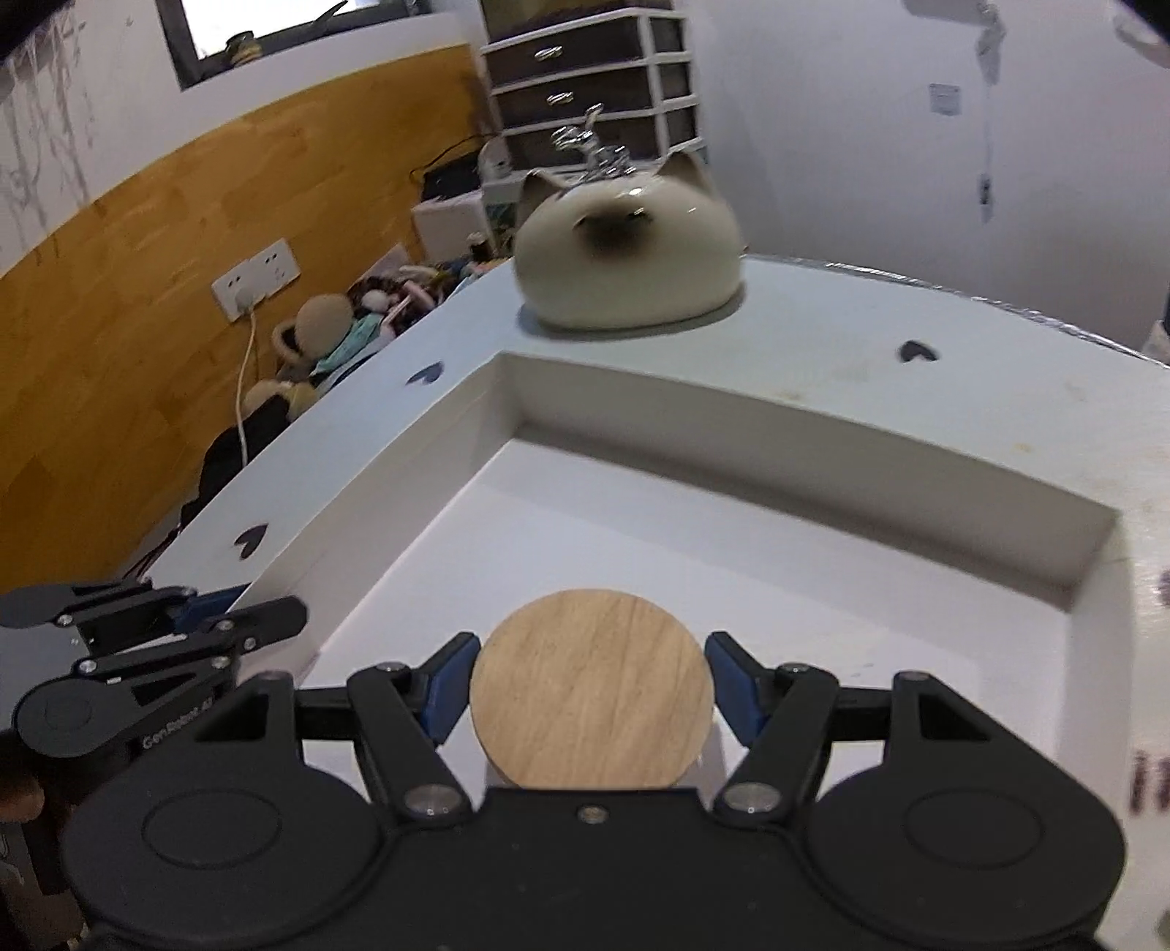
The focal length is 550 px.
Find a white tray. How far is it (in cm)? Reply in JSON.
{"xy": [840, 541], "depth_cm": 22.1}
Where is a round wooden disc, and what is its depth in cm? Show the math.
Location: (591, 692)
Endpoints: (470, 689), (714, 689)
Size in the image = 714 - 470 = 244 px
True size: about 5.4 cm
Depth = focal length * true size / size in the image = 550 * 5.4 / 244 = 12.2 cm
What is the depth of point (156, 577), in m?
0.309
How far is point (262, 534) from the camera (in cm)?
31.1
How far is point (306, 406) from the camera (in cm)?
74.8
